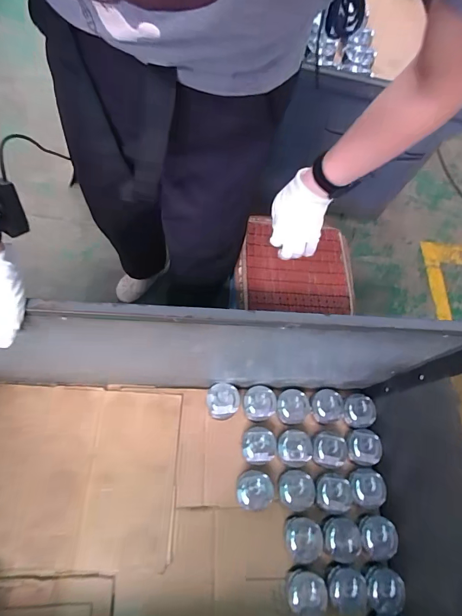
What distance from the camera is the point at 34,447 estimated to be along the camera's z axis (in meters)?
0.85

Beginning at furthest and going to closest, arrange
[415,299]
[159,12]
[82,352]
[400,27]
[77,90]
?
[415,299], [400,27], [82,352], [77,90], [159,12]

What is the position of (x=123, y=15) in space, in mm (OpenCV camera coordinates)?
(-75, -205, 248)

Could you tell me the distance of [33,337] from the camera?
2.009 feet

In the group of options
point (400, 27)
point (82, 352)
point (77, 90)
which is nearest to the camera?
point (77, 90)

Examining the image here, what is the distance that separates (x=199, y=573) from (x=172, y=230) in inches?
28.10

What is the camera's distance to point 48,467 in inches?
32.92

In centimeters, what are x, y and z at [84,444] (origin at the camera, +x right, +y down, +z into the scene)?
(-35.5, 33.3, 86.0)

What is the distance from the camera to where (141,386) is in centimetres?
90.9

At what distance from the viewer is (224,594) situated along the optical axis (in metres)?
0.74

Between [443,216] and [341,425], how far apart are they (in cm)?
126.4

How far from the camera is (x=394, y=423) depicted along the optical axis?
0.91 metres

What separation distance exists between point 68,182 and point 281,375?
1073mm

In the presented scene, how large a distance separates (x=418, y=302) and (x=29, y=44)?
2.00m

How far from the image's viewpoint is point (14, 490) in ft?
2.63

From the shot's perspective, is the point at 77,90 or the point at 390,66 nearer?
the point at 77,90

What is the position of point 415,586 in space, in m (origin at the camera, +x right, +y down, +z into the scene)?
(0.391, 0.593, 0.751)

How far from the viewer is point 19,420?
0.87 metres

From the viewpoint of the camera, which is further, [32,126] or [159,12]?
[32,126]

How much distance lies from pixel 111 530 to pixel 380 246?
137.1 centimetres

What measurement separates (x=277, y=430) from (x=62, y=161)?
121.7 cm

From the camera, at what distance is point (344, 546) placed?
76.2 centimetres
